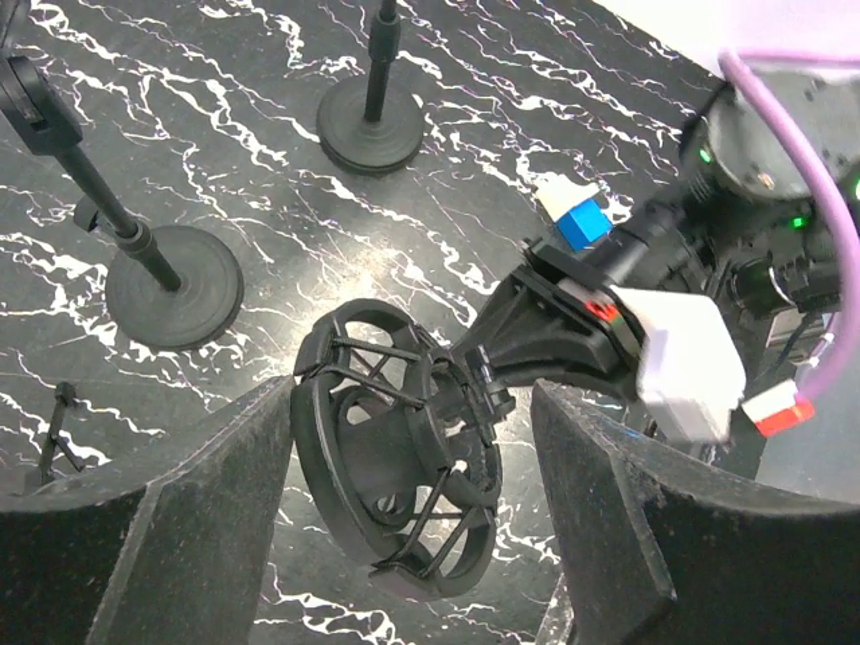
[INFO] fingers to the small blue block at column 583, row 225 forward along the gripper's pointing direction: 0.338m.
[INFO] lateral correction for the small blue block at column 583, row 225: Right.
